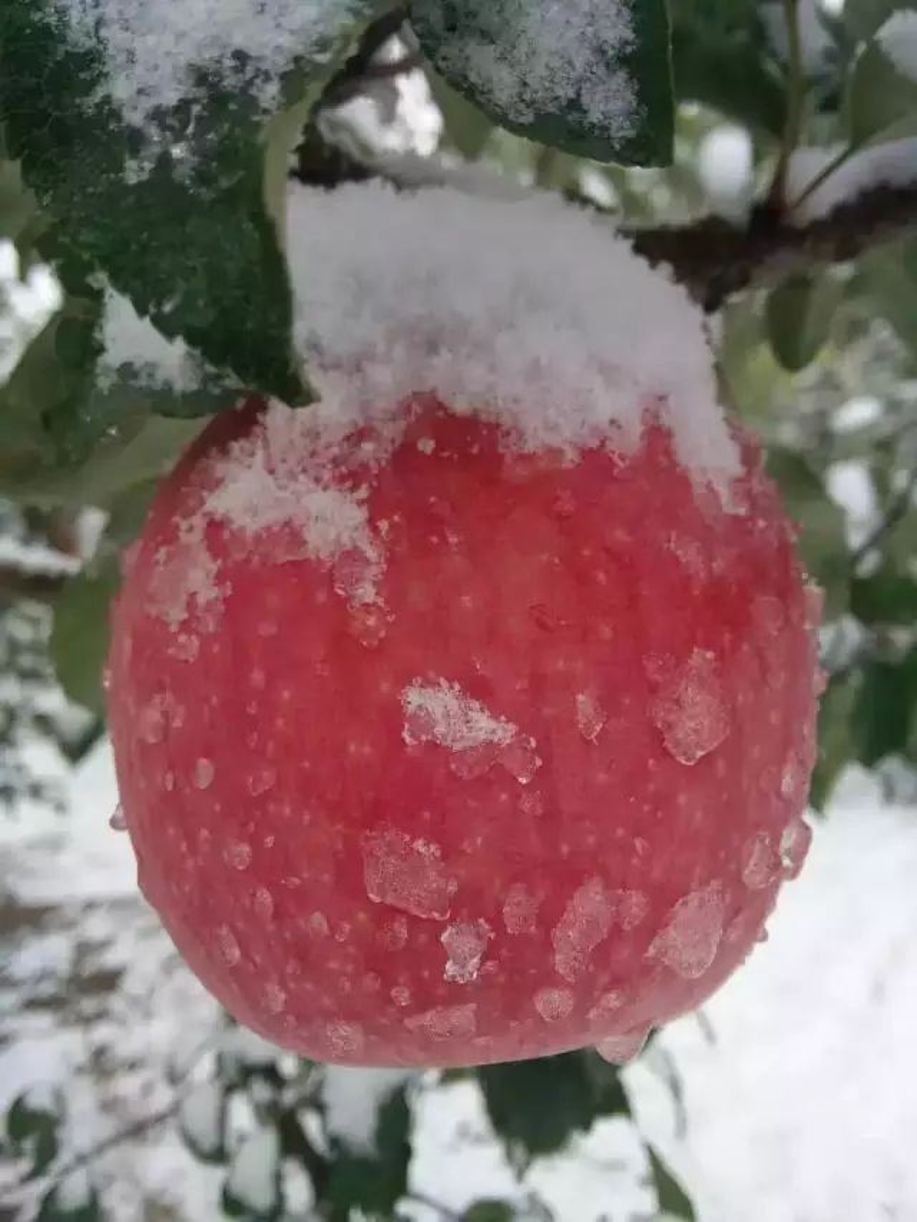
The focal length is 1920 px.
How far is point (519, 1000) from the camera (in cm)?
24.1
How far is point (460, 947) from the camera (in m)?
0.236
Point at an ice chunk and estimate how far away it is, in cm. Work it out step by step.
Location: (692, 709)
Opposite edges: (685, 762), (699, 649)
Size in pixels = √((699 - 685)² + (762 - 649)²) = 114 px
Actual size ≈ 1.4 cm
Depth = focal length × actual size / size in pixels = 1920 × 1.4 / 114 = 23.6 cm
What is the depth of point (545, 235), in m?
0.251
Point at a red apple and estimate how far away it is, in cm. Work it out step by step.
Location: (459, 734)
Opposite edges: (115, 682), (803, 780)
Size in pixels = √((803 - 115)² + (780 - 682)²) = 695 px
Actual size ≈ 8.6 cm
Depth = focal length × actual size / size in pixels = 1920 × 8.6 / 695 = 23.8 cm
